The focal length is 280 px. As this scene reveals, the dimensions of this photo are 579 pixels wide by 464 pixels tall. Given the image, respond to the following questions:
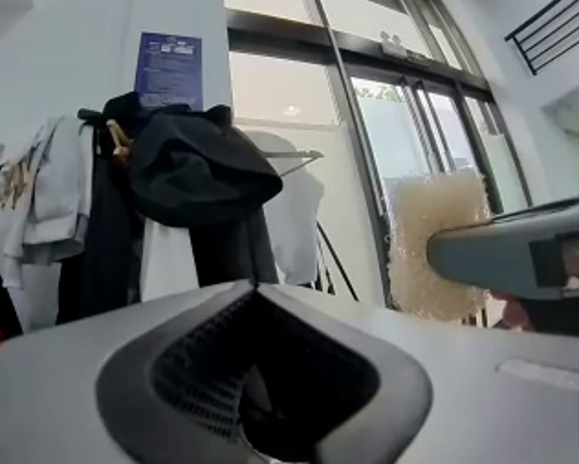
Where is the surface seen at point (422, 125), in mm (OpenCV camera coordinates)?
(1185, -858, 2196)

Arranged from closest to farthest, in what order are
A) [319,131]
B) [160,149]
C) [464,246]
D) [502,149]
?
[464,246] → [160,149] → [319,131] → [502,149]

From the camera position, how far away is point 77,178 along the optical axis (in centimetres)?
56.2

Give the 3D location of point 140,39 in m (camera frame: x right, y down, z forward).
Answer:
(-0.698, -0.876, 0.951)

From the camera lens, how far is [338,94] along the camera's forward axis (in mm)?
1893

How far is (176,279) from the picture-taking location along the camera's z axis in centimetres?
56.6

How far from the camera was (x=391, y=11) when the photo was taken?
2548 mm

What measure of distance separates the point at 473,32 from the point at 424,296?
4.699 meters

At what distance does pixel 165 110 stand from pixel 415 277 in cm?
88.5

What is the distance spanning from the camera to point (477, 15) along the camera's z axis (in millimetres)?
3099

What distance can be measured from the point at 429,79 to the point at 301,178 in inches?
96.58

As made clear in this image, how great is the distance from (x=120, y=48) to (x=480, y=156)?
3.179 meters

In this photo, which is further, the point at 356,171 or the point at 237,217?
the point at 356,171

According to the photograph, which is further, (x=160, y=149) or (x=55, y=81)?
(x=55, y=81)

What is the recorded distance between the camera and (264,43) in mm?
1651

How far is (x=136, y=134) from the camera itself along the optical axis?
662mm

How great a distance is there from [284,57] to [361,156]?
0.955m

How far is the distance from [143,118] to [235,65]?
123.7 centimetres

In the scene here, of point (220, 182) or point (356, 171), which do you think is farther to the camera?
point (356, 171)

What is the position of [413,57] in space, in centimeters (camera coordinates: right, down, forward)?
(129.2, -161.8, 227.2)

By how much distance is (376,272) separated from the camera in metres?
1.795

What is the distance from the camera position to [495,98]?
3.003 m

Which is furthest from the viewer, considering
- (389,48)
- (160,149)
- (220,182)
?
(389,48)
